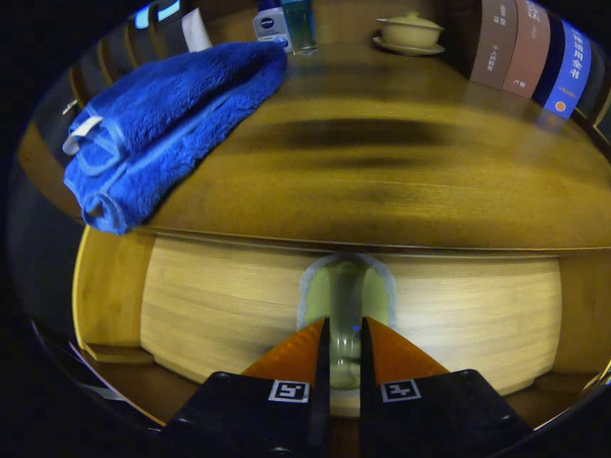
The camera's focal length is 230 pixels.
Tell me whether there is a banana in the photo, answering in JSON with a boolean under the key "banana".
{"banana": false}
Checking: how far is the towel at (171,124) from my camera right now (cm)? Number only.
11.2
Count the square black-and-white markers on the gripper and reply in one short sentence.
There are two square markers on the gripper.
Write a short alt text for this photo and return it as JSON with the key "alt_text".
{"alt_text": "Wrist-camera view of a gripper reaching into an open wooden drawer, with various household items on the surface above"}
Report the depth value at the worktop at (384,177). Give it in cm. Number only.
10.1
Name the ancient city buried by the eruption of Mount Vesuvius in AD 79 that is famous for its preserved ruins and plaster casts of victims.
Pompeii
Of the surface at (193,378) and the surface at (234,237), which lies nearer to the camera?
surface at (234,237)
